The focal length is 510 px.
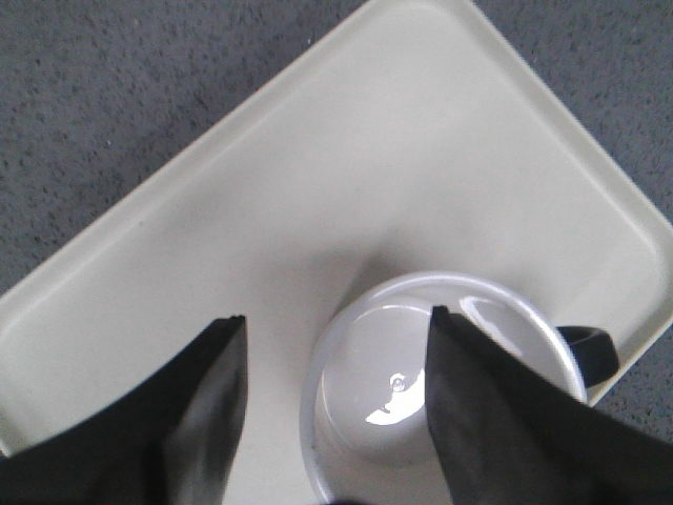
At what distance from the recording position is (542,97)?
279mm

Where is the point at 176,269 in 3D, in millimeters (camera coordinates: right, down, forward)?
(-79, 20, 253)

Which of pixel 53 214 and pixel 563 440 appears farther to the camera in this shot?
pixel 53 214

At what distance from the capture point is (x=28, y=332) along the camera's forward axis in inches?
9.56

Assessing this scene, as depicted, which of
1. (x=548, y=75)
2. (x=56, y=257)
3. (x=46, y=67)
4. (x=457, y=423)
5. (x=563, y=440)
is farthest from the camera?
(x=548, y=75)

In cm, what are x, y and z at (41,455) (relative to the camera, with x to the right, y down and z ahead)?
(-3.7, 2.8, 6.5)

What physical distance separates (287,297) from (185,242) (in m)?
0.06

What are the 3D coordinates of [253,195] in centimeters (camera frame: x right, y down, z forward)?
(-4.2, -1.7, 26.1)

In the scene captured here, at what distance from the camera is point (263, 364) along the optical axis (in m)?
0.25

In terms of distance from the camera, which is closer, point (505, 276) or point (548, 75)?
point (505, 276)

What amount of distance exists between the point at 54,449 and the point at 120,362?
0.19 meters

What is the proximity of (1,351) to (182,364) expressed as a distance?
0.20 m

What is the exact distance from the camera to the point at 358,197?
0.27 metres

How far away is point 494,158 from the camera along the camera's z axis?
0.899 ft

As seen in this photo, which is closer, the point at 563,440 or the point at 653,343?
the point at 563,440

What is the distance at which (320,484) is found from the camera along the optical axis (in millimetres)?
166

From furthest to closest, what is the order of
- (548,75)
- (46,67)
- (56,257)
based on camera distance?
(548,75) → (46,67) → (56,257)

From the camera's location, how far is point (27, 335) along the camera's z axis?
243 millimetres

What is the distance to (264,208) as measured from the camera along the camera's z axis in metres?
0.26

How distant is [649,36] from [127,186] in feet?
0.98

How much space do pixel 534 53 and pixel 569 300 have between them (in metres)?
0.14

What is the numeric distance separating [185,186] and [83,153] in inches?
2.11

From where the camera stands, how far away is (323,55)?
26.9 cm
